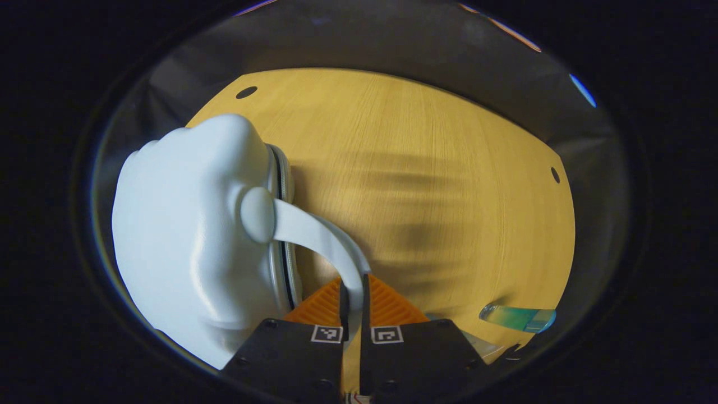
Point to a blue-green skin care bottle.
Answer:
[519, 317]

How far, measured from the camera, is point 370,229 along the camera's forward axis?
20.5cm

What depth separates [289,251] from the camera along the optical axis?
132mm

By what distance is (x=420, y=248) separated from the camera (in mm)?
201

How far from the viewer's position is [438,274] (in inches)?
7.58

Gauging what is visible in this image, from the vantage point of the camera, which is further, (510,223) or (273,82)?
(273,82)

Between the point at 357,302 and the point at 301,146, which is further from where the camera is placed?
the point at 301,146

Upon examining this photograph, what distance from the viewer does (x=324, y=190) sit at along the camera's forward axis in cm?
21.6

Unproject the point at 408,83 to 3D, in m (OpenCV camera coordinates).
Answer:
(0.103, -0.294, 0.288)

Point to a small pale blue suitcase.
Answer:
(185, 236)

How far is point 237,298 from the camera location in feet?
0.277

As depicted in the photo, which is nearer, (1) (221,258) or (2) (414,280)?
(1) (221,258)

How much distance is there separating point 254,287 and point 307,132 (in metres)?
0.237

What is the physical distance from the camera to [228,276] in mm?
83

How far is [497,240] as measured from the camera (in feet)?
0.680

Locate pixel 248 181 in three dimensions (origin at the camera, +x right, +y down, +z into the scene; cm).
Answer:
(-7.9, -2.0, 10.9)

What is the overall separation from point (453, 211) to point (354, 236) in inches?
5.34

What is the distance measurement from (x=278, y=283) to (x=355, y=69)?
0.458 meters

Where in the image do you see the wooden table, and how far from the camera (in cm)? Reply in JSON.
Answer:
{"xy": [438, 168], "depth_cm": 23.3}

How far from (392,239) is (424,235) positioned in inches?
1.61
